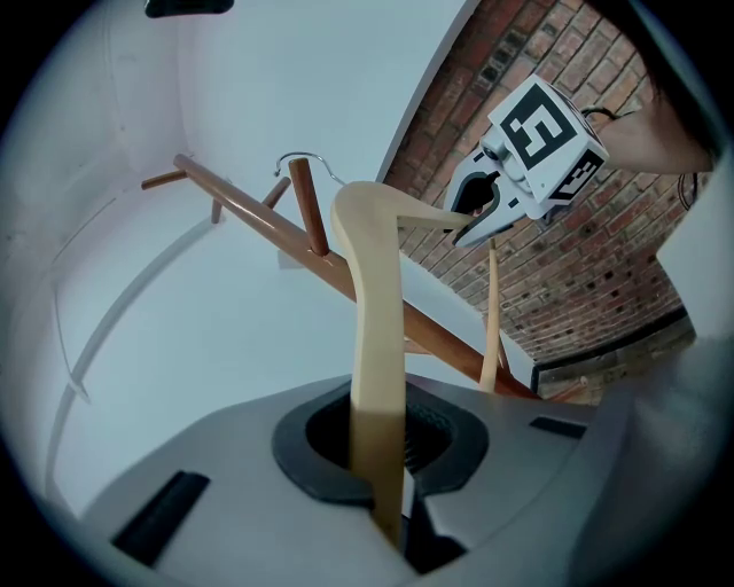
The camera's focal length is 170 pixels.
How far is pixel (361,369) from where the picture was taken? Around 7.9 cm.
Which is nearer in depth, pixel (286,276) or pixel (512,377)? Pixel (512,377).
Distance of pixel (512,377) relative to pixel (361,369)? Around 22.5 cm.
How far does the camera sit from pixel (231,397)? Around 46.2 cm.
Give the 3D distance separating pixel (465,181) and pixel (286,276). Around 74.0 cm.
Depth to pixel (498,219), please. Around 14.6 cm.
